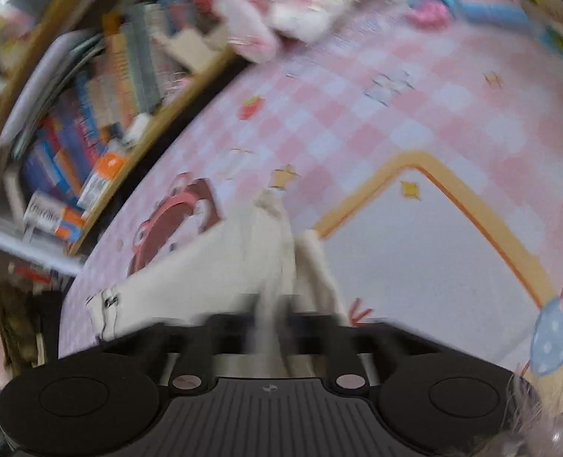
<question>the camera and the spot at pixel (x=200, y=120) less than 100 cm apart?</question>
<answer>Yes</answer>
